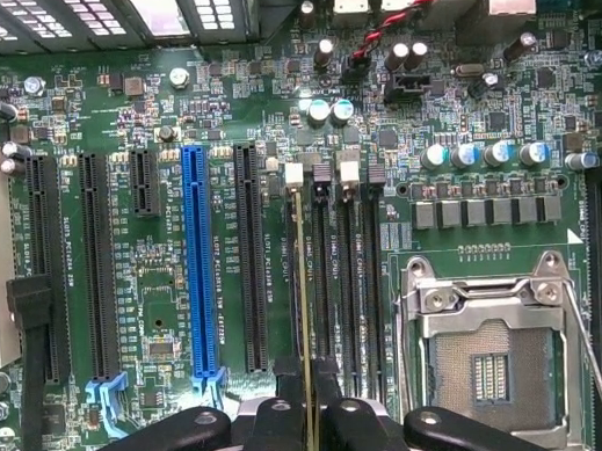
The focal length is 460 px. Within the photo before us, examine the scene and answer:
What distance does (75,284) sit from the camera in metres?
0.183

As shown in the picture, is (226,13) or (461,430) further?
(226,13)

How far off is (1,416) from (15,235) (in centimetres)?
7.5

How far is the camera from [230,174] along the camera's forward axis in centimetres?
18.6

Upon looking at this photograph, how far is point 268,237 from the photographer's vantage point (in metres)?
0.187

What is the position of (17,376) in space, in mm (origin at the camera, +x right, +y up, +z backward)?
(-118, -63, -183)

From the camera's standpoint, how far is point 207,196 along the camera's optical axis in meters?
0.180

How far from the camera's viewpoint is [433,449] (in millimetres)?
96

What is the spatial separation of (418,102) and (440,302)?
0.082m

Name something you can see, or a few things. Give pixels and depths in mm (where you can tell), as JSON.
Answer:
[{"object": "thin green ram stick", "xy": [303, 292]}, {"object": "motherboard", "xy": [157, 317], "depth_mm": 185}, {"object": "square silver processor socket", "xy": [491, 372], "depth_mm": 190}]

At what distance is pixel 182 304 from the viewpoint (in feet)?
0.609

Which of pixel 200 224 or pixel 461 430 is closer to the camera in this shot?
pixel 461 430

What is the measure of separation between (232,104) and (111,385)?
0.121 m

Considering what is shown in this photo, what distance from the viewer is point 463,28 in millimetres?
182

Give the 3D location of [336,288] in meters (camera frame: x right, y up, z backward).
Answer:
(0.015, -0.026, -0.187)

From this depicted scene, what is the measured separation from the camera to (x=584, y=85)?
19.4 cm

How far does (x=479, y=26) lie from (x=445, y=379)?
14.0 centimetres

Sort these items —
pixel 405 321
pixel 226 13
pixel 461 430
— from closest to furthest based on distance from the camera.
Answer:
1. pixel 461 430
2. pixel 226 13
3. pixel 405 321
